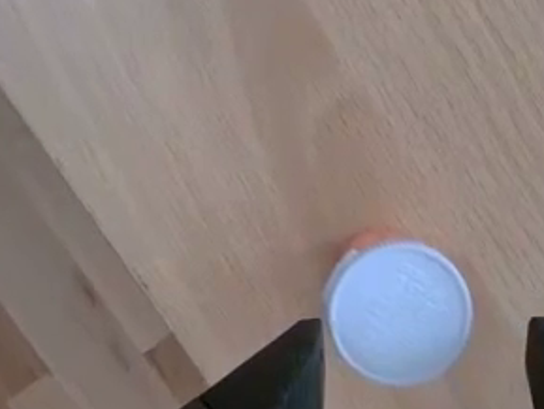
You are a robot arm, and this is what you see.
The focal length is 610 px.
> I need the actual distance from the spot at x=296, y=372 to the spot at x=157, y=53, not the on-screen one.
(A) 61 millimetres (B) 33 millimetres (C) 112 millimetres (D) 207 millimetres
C
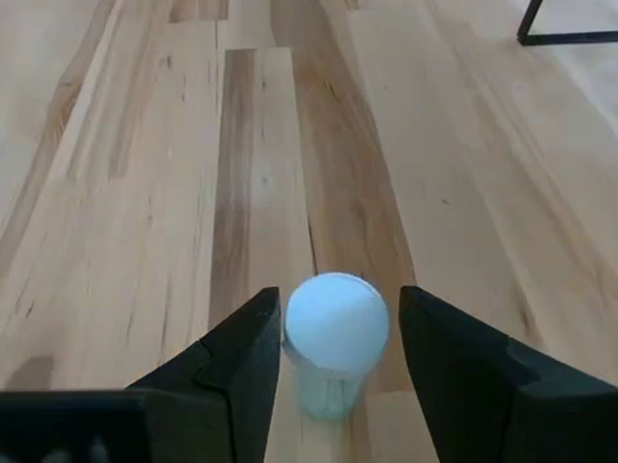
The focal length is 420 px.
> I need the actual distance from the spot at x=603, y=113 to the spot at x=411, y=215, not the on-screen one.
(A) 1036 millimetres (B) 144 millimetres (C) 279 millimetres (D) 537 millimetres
B
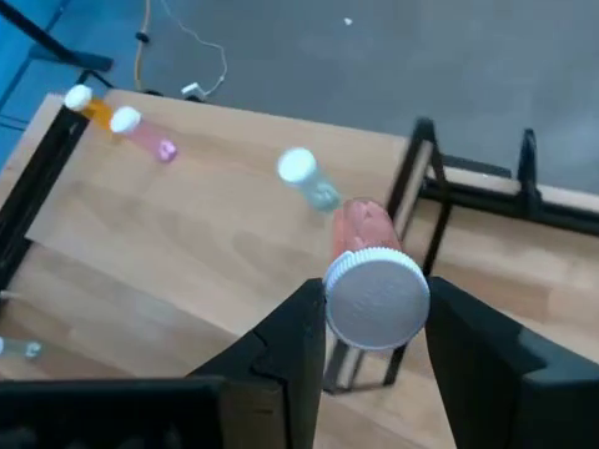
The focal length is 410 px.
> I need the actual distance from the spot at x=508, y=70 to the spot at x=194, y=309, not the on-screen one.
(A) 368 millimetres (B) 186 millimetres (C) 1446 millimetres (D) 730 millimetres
C
